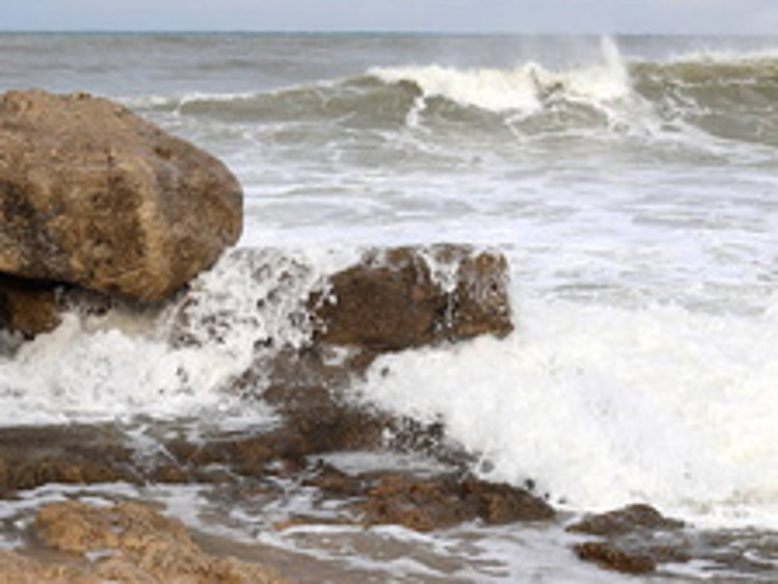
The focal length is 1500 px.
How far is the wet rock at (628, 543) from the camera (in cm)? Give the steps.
Endpoints: (572, 548), (684, 526)
Physical span ≈ 35.6 cm
Span in the image = √((684 − 572)² + (548 − 526)²) = 114 px
Distance = focal length × physical span / span in the image = 1500 × 35.6 / 114 = 468.4 cm
